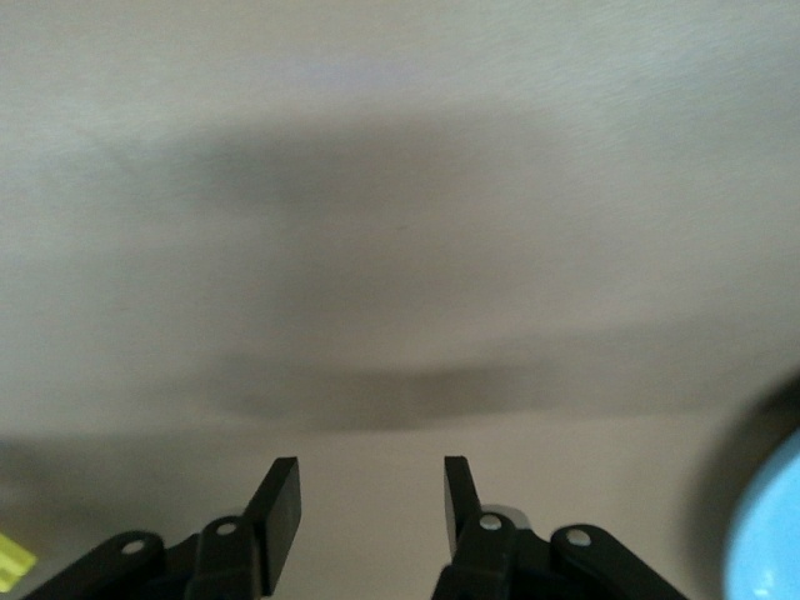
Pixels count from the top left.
Along the approach direction, how far must the gripper still advance to reach the blue plate at pixel (774, 539)? Roughly is fine. Reply in plain English. Answer: The blue plate at pixel (774, 539) is 3 cm ahead.
The blue plate at pixel (774, 539) is the target. How far do I shift sideways and vertically to align? Roughly is fine. Reply in plain English. Answer: Shift 16 cm right and 4 cm down.
